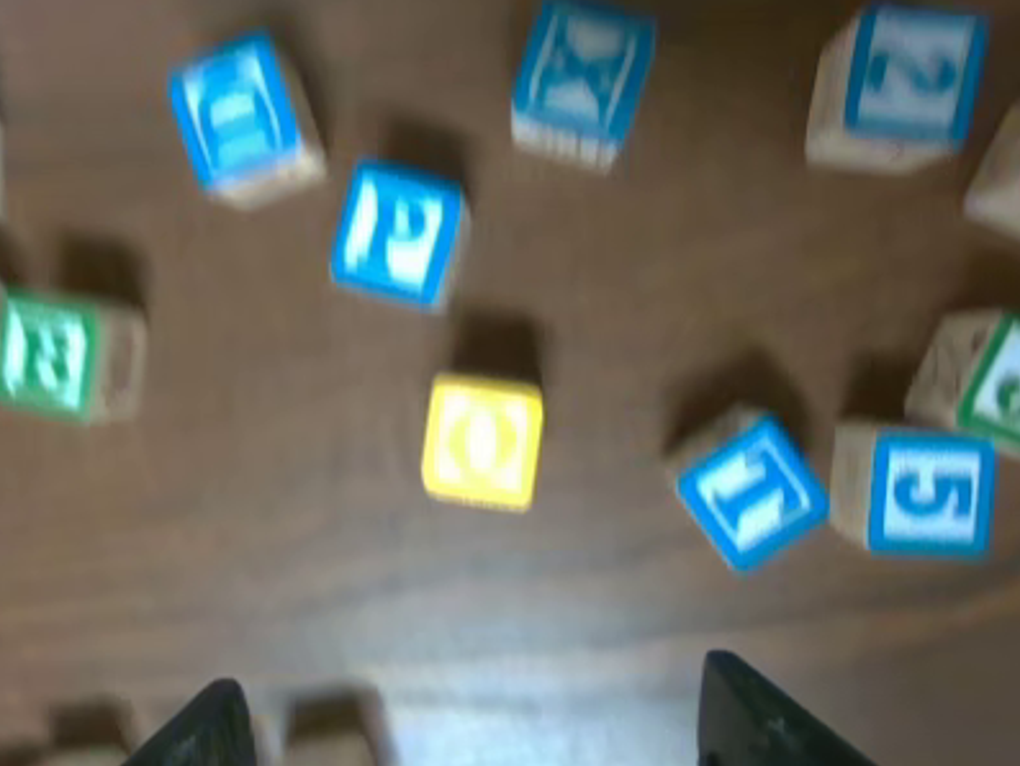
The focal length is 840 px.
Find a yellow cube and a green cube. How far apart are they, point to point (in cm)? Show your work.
Yellow cube: at (486, 420), depth ≈ 22.4 cm
Green cube: at (1011, 376), depth ≈ 20.8 cm
Difference across the image ≈ 13.2 cm
Depth difference = 22.4 - 20.8 = 1.6 cm
Straight-line distance = √(difference across the image² + depth difference²) = √(13.2² + 1.6²) = 13.3 cm
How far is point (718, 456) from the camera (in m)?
0.218
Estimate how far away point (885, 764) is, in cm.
25.4
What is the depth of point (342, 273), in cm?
22.4
